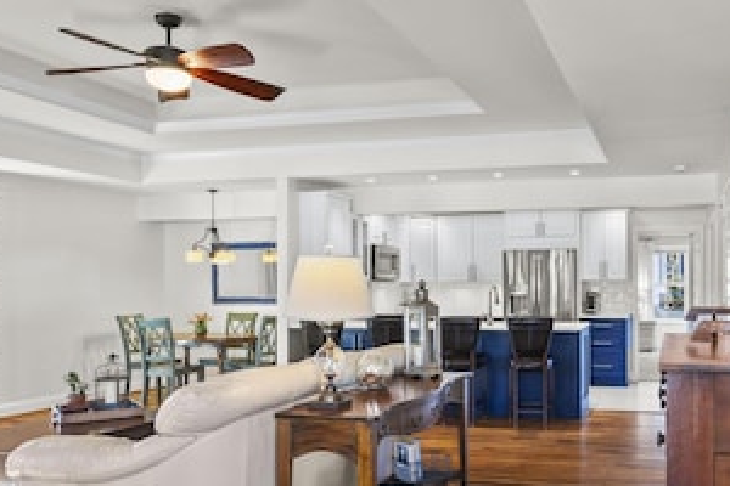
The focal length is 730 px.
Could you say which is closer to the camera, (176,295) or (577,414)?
(577,414)

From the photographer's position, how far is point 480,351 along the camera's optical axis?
272 inches

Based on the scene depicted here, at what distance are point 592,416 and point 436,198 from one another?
3.66 metres

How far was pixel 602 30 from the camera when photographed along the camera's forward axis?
10.5 feet

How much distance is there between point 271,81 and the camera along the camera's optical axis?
593cm

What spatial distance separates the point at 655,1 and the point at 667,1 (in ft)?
0.16

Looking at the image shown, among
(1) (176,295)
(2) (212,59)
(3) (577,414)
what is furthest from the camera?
(1) (176,295)

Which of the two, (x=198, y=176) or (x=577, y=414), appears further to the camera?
(x=198, y=176)

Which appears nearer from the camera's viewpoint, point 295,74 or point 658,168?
point 295,74

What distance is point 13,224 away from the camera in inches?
318

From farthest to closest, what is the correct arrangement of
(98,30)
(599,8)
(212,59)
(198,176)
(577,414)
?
(198,176) → (577,414) → (98,30) → (212,59) → (599,8)

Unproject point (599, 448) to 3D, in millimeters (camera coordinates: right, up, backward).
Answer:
(1839, -1611, -5371)

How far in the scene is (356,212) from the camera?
9.66m

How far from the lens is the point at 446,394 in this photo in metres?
3.91

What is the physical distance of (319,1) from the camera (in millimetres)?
4289

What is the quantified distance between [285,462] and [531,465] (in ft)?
8.15

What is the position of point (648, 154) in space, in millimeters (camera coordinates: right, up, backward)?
(2634, 825, -6435)

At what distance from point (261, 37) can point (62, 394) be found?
5361 mm

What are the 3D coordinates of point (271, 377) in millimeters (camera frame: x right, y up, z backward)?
(-400, -616, -3364)

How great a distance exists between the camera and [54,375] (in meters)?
8.46

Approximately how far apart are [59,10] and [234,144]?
9.75 ft

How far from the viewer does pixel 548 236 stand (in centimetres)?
884

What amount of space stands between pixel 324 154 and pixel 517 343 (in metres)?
2.79
